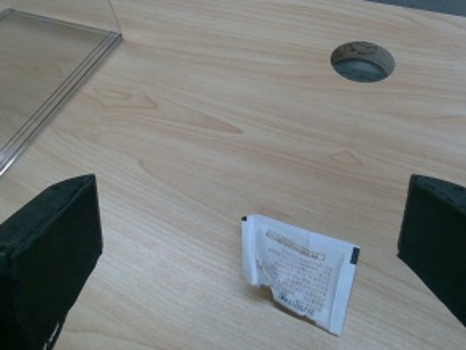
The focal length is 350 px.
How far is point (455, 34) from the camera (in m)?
0.286
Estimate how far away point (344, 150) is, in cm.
23.3
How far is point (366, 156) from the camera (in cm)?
22.9
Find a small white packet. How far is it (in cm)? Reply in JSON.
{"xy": [296, 261], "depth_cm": 18.9}
